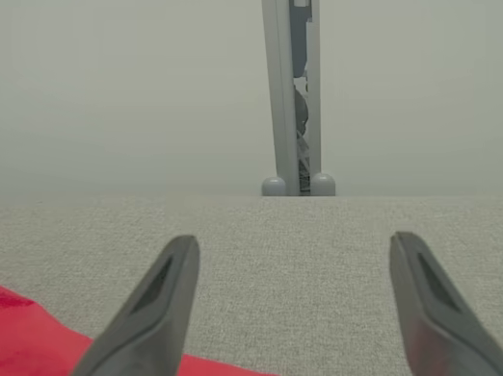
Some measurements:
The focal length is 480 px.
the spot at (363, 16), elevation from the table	122 millimeters
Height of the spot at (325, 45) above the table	85 millimeters
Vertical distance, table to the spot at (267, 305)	0 millimeters
